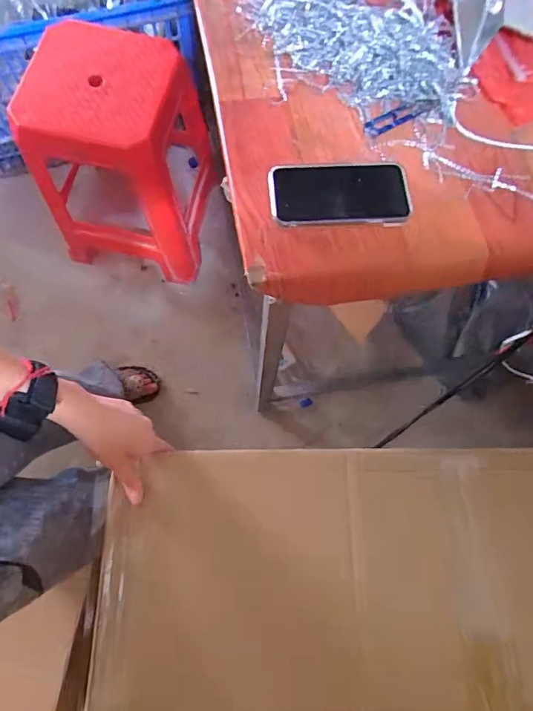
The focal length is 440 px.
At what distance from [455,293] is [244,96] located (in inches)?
30.92

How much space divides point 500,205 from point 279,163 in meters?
0.253

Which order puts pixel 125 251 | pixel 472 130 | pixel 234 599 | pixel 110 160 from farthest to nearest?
1. pixel 125 251
2. pixel 110 160
3. pixel 472 130
4. pixel 234 599

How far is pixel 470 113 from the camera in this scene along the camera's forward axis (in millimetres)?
524

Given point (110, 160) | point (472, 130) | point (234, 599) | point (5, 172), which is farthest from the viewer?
point (5, 172)

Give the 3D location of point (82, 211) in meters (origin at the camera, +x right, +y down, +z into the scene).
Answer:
(-0.635, -0.494, 1.522)

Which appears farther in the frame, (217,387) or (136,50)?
(217,387)

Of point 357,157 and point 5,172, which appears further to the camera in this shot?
point 5,172

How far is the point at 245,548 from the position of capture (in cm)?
47.8

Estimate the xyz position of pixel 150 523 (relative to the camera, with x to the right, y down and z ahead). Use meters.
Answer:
(-0.125, 0.181, 0.476)

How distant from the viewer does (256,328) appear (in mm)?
1198

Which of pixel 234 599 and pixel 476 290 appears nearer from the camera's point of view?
pixel 234 599

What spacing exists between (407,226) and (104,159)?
683mm

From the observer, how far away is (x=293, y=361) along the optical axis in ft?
3.739

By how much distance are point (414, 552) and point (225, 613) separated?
0.210 metres

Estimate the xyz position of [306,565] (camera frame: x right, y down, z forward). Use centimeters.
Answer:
(4.2, 22.4, 47.1)

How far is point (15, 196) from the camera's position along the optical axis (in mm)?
1278

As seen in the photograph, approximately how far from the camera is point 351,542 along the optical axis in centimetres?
47.4

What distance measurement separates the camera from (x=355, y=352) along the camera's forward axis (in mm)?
1077

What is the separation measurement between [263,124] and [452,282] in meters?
0.287

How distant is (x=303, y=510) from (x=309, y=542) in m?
0.033

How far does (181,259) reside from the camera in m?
1.235

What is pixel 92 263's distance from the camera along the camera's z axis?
1255 mm
